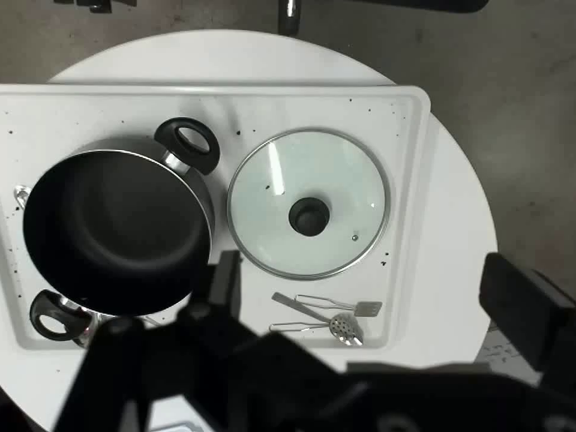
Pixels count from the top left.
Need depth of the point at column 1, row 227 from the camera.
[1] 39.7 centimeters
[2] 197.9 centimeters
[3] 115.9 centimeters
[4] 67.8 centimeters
4

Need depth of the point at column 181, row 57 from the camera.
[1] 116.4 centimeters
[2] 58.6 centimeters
2

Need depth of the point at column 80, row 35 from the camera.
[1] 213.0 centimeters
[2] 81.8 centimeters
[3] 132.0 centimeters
3

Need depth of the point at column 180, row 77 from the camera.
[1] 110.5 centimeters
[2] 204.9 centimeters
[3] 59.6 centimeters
3

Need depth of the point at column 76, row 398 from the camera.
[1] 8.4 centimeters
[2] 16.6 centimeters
1

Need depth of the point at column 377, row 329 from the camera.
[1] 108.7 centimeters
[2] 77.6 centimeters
2

